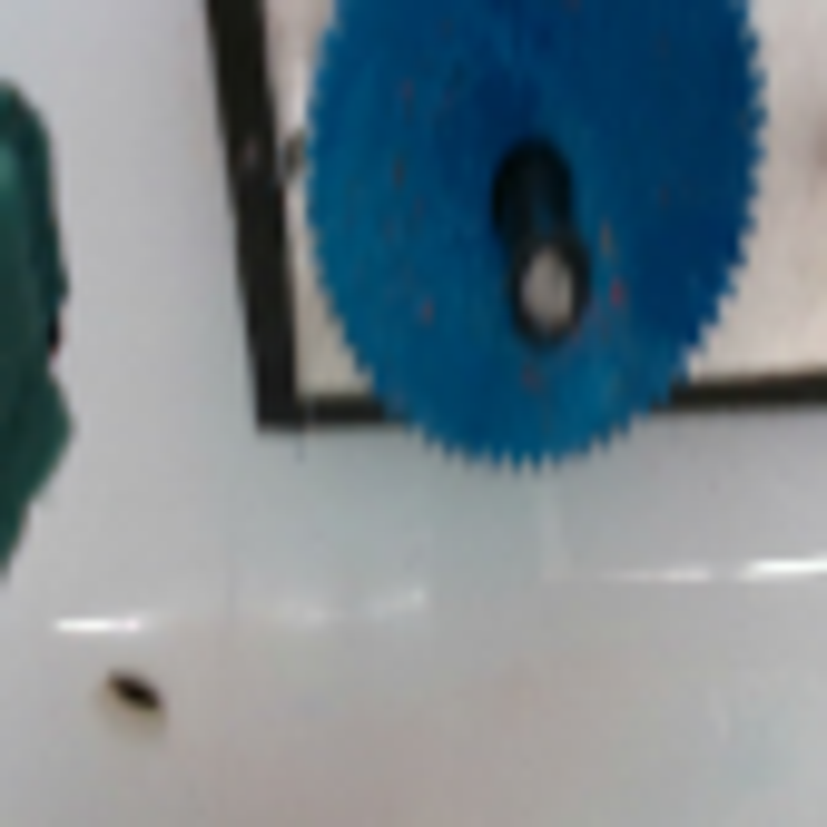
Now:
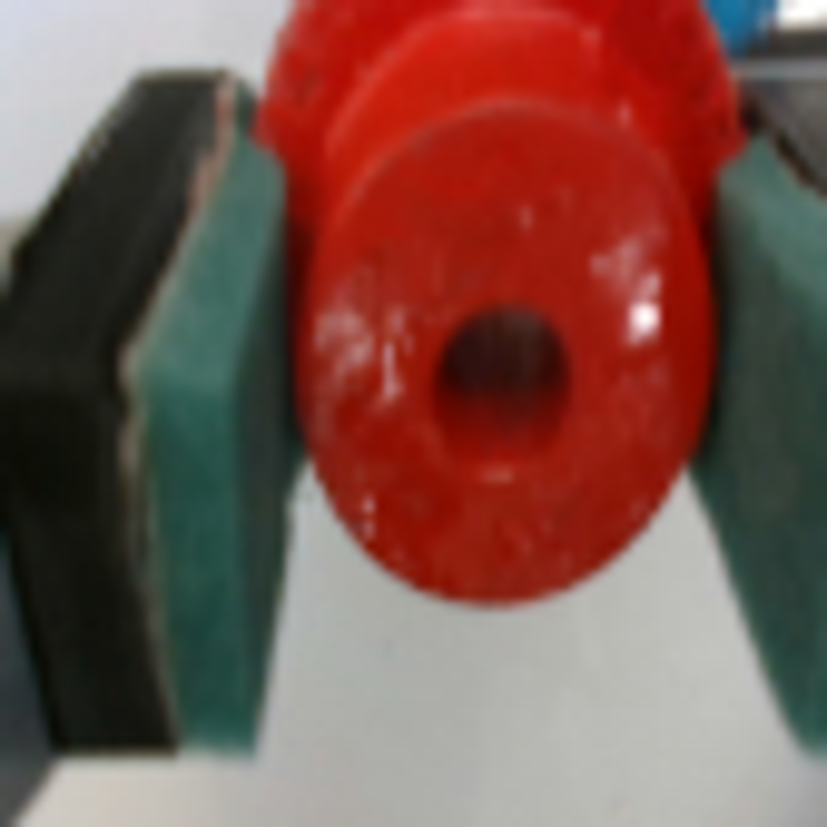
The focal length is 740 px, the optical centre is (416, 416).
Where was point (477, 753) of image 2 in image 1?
[446, 748]
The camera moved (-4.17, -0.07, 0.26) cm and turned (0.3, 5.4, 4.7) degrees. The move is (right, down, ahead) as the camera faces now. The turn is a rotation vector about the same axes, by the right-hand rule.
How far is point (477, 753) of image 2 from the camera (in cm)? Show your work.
Same point in image 1: (446, 748)
Lens distortion: too large to triangulate
Estimated depth ≈ 42.0 cm
